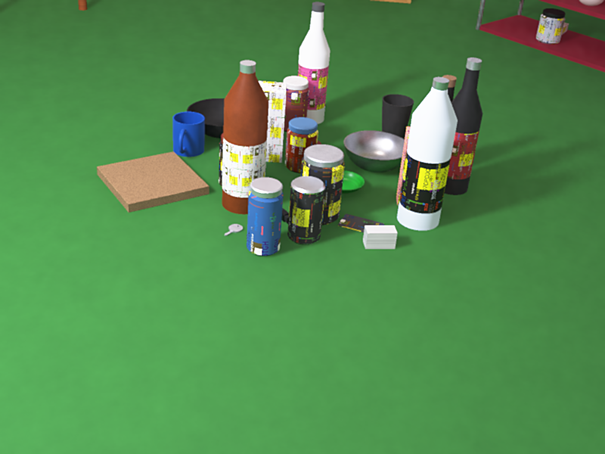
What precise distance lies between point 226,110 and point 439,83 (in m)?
0.413

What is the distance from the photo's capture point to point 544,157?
2020mm

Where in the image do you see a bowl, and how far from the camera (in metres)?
(374, 150), 1.951 metres

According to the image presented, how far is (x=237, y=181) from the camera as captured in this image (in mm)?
1641

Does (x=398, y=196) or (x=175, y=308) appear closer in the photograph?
(x=175, y=308)

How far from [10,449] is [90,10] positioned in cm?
199.2

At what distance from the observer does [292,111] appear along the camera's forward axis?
1.999 m

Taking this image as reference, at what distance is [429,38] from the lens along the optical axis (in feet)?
9.077

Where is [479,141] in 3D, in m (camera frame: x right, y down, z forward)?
(0.452, -0.217, 2.070)

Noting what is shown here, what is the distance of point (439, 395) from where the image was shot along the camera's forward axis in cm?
125.5

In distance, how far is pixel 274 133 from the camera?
185.3cm

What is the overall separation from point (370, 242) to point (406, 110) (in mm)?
498

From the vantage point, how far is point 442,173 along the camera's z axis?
5.297ft

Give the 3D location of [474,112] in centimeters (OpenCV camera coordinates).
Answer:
(36.4, -24.3, 172.0)

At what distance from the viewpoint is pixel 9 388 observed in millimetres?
1203

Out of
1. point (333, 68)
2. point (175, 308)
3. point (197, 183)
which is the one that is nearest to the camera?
point (175, 308)

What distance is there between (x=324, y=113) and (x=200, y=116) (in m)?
0.360

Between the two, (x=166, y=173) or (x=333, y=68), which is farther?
(x=333, y=68)
